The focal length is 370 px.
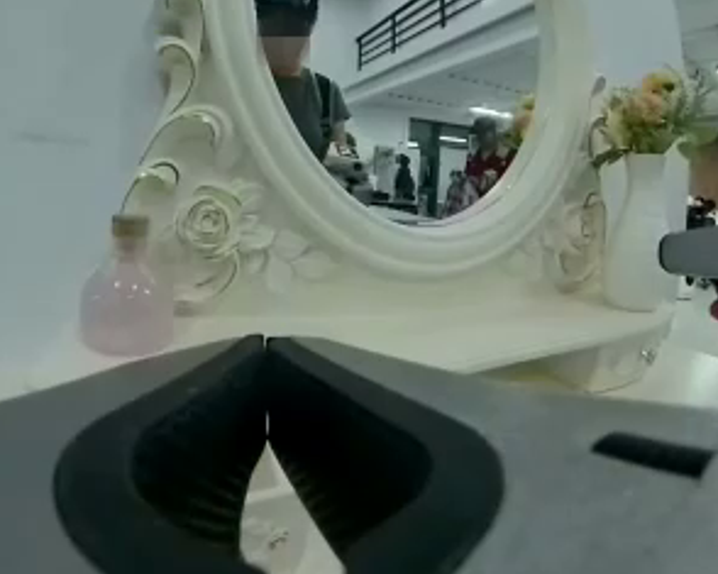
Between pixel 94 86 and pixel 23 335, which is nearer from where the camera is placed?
pixel 94 86

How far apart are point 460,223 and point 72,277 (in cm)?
43.9

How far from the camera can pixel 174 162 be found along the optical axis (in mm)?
287

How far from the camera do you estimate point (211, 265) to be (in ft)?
1.046

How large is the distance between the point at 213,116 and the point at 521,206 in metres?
0.378

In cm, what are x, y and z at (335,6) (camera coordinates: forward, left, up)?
(32.8, 1.0, 30.3)

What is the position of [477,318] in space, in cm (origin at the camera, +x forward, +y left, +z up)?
(45.6, -13.8, -4.0)

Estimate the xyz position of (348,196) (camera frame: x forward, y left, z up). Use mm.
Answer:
(355, 9, 86)

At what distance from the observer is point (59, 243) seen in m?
0.293

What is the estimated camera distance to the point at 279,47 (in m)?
0.311

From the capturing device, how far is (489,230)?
1.455ft

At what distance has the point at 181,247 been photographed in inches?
11.75

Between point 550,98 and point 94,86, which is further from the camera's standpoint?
point 550,98

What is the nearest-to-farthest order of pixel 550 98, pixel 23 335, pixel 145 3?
pixel 145 3 → pixel 23 335 → pixel 550 98

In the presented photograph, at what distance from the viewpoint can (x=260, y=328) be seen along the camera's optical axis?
0.351 metres

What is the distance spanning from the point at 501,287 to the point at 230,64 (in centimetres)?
42.0

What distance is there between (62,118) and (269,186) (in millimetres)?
226

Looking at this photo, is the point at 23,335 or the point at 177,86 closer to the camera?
the point at 177,86

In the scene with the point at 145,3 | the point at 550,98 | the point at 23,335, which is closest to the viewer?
the point at 145,3

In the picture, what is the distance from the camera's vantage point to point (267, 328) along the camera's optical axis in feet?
1.163

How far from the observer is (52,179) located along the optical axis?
0.271m

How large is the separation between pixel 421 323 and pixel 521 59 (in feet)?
1.258

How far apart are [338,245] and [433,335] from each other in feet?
0.430
